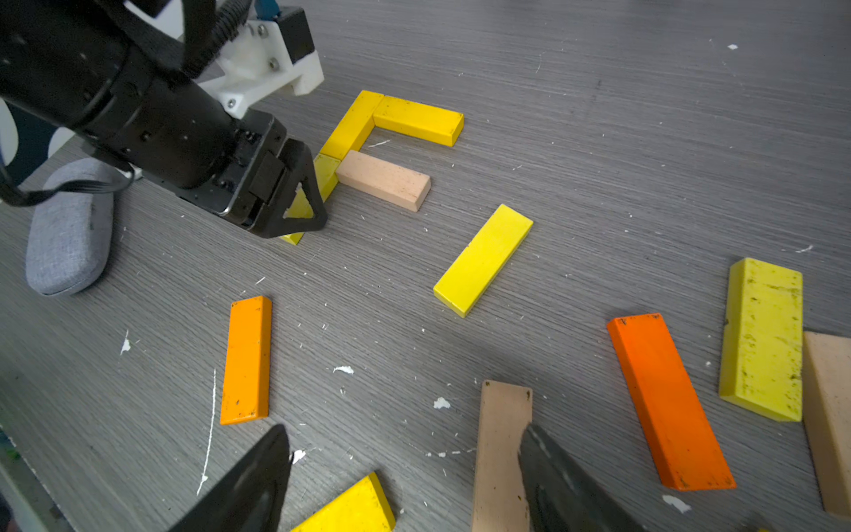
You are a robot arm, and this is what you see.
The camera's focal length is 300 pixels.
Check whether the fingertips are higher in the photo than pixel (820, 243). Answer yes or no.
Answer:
No.
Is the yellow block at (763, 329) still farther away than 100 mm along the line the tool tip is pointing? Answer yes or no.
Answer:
No.
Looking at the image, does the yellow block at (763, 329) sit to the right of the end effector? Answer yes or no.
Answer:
Yes.
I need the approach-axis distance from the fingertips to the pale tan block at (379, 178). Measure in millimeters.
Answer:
219
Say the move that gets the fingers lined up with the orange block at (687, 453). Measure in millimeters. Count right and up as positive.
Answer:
[148, -67]
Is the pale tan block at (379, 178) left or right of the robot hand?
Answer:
left
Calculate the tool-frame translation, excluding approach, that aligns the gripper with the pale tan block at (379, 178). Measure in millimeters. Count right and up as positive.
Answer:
[-32, 34]
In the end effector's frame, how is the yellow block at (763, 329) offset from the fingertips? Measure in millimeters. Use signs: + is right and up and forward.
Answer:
[209, -21, 82]
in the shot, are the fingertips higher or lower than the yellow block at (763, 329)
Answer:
Lower.
